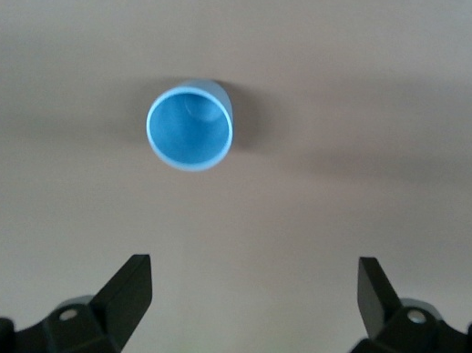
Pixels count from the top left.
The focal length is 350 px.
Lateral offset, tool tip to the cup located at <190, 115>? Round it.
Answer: Left: 0.09 m.
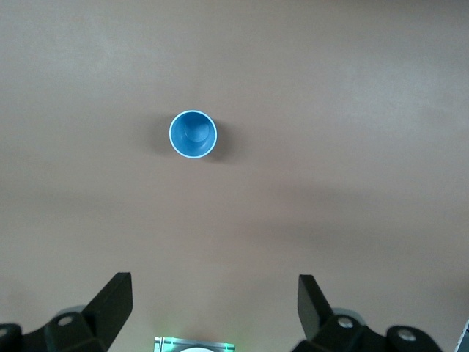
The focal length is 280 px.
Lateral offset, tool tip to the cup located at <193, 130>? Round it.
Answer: Left: 0.07 m.
